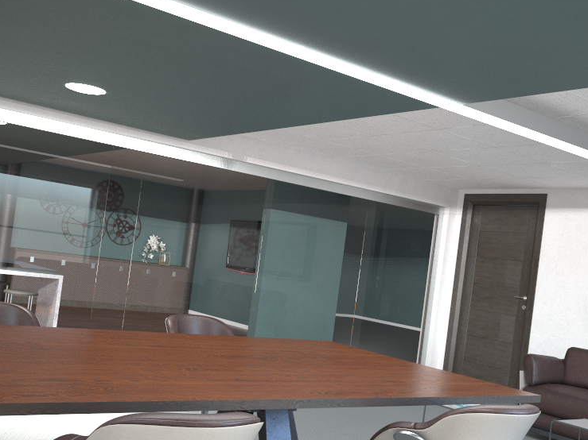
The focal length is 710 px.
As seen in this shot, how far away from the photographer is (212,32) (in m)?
2.97

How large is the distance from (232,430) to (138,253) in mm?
4413

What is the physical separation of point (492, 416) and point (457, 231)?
599cm

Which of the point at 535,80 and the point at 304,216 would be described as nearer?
the point at 535,80

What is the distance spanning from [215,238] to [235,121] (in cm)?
168

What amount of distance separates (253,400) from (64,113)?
3884 mm

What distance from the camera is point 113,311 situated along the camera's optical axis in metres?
5.69

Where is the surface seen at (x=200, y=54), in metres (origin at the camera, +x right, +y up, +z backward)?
(-0.43, 0.77, -3.31)

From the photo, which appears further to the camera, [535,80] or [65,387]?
[535,80]

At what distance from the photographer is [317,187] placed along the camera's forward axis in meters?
6.91

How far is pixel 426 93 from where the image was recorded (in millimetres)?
3478

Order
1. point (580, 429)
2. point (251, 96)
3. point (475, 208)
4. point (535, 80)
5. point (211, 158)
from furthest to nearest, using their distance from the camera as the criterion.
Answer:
1. point (475, 208)
2. point (211, 158)
3. point (580, 429)
4. point (251, 96)
5. point (535, 80)

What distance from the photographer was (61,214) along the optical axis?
541 centimetres

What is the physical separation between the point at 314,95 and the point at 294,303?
332cm

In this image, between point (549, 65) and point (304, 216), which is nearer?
point (549, 65)

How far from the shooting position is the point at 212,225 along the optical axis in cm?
623

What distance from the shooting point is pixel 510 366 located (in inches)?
285

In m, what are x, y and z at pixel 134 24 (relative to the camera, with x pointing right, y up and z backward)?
(-0.67, 0.82, -2.98)

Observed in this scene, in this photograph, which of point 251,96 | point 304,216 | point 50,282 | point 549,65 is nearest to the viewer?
point 549,65

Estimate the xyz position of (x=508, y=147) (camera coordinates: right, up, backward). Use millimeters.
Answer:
(1609, 543, -5354)

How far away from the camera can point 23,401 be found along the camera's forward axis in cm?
167

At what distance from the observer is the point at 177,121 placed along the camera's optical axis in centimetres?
513

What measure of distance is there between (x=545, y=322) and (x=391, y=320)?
5.11 feet
